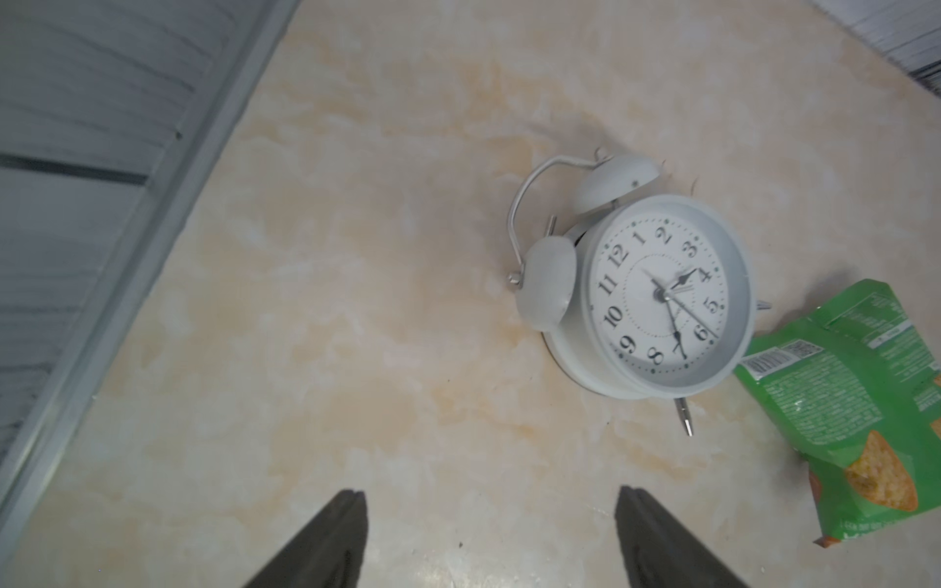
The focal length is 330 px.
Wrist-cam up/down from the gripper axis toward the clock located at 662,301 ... up
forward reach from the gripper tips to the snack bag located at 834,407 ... 8.6cm
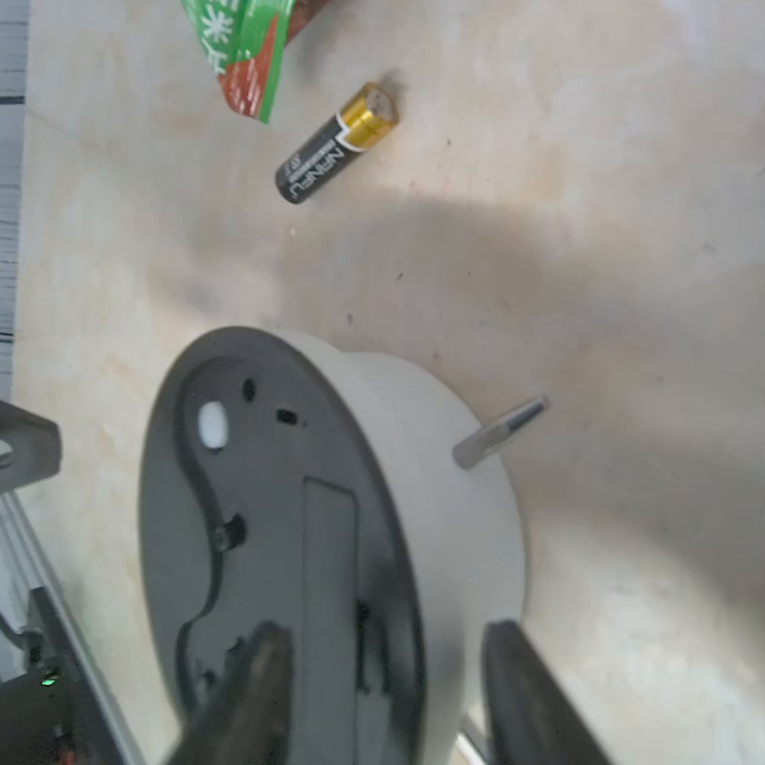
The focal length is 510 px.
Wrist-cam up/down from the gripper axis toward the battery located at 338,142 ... up
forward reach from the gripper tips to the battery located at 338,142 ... 11.1cm
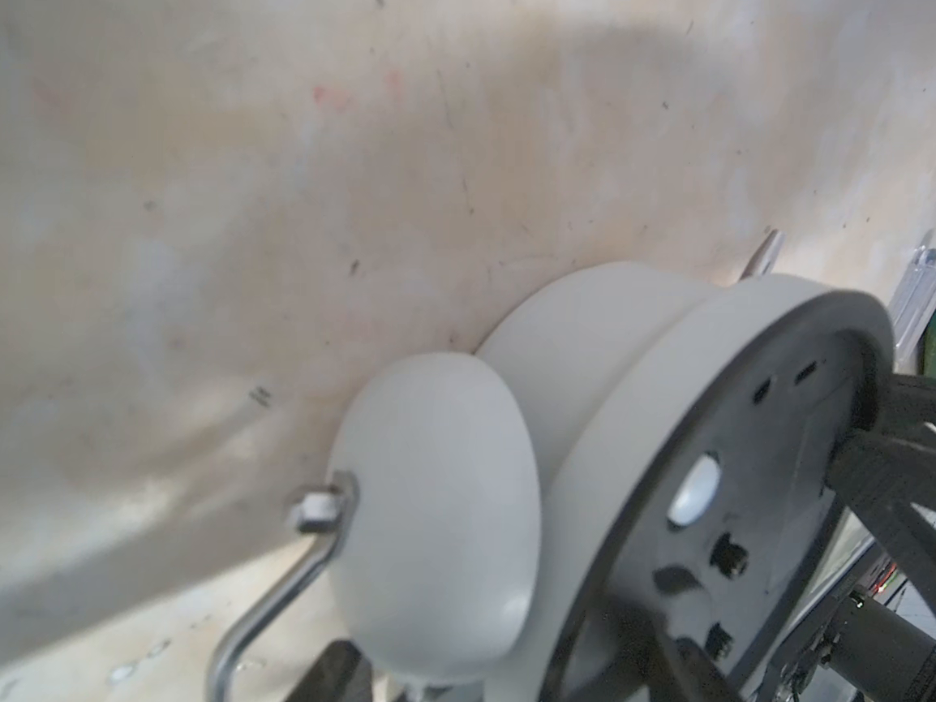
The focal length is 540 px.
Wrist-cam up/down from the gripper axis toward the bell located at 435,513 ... up
